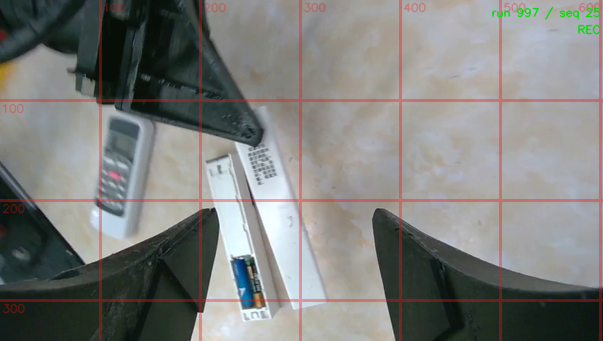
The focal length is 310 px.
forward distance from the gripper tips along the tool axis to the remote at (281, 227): 31 mm
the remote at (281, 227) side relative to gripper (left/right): left
